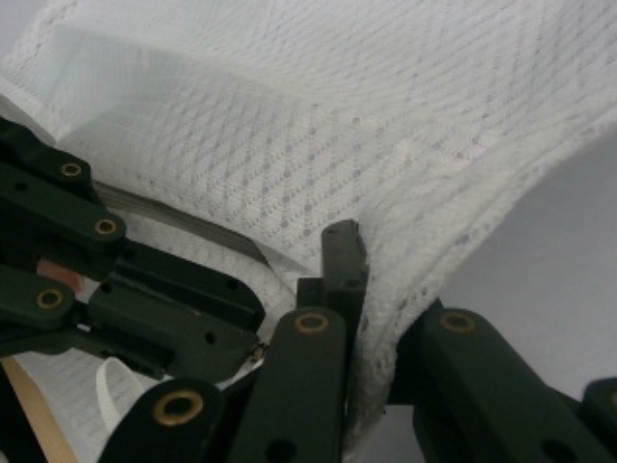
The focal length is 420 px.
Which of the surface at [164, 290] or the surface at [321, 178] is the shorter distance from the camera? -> the surface at [164, 290]
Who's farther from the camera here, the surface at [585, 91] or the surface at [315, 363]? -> the surface at [585, 91]
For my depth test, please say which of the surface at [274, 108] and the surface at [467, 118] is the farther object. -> the surface at [274, 108]
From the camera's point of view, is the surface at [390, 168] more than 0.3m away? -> no
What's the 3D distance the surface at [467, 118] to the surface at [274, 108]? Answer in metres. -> 0.074m
